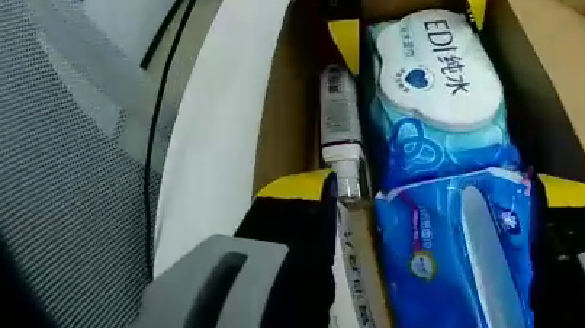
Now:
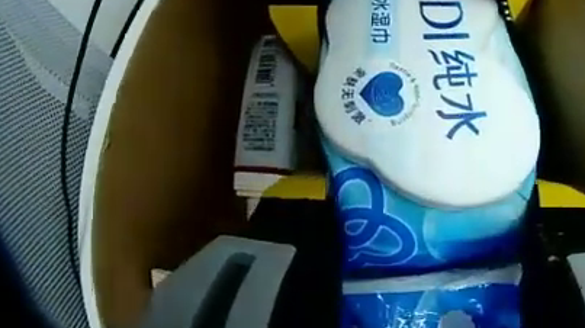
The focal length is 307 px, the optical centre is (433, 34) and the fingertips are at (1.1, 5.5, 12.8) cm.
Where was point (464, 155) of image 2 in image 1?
[463, 102]
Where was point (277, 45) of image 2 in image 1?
[339, 70]
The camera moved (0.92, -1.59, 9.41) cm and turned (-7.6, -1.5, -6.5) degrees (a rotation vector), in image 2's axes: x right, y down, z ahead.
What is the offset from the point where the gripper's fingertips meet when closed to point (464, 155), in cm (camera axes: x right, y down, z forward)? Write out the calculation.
Same point in image 1: (463, 102)
Lens distortion: small
Without the rotation = (463, 102) rotated by (7.6, 1.5, 6.5) degrees = (465, 64)
Shift in y = 64 - 155 = -91 px
Pixels from centre = 64 - 34 = 30 px
Depth = (focal length * move down - pixels from centre * move ahead) / shift = (307 * (-1.59) - 30 * 9.41) / (-91) = (-488.13 - 282.3) / (-91) = -770.43 / (-91) = 8.5 cm
Right of the camera: about 0.9 cm
Down from the camera: about 3.5 cm
Offset = (right, down, depth) - fingertips = (0.9, 3.5, 8.5) - (1.1, 5.5, 12.8) = (-0.2, -2.0, -4.3) cm
Between the fingers? no
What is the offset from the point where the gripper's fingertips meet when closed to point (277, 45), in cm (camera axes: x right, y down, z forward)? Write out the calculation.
Same point in image 1: (339, 70)
Lens distortion: too large to triangulate
Depth by eye: about 14.0 cm
Right of the camera: about -7.8 cm
Down from the camera: about 0.6 cm
Offset = (right, down, depth) - fingertips = (-7.8, 0.6, 14.0) - (1.1, 5.5, 12.8) = (-8.9, -4.9, 1.2) cm
Between the fingers? no
